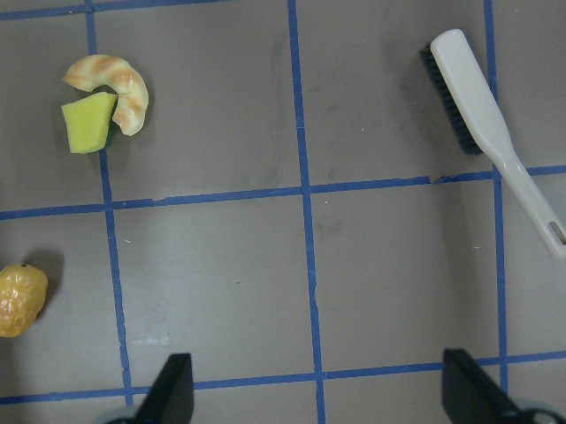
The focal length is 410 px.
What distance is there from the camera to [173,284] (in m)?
0.514

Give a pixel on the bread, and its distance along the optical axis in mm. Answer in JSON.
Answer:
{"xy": [119, 84], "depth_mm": 473}

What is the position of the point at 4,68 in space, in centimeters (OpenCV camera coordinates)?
(-34.4, -17.1, 49.3)

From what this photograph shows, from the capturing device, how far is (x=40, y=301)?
49.4cm

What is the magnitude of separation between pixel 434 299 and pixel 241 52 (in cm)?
38.9

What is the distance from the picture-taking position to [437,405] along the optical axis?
529mm

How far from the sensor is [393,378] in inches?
20.69

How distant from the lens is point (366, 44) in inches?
19.49

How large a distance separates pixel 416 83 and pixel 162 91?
311mm

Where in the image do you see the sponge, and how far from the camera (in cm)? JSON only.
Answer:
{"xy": [89, 124], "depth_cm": 47.4}

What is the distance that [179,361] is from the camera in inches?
5.36

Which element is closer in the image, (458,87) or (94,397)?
(458,87)

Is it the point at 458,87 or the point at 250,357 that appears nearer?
the point at 458,87

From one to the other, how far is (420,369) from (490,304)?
12.2 centimetres

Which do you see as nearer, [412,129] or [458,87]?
[458,87]

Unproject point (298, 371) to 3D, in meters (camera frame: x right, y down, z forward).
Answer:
(0.013, 0.208, 0.524)

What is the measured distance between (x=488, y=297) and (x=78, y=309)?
52.0cm

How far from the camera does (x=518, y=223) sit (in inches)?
20.19

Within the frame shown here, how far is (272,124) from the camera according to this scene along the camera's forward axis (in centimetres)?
50.1
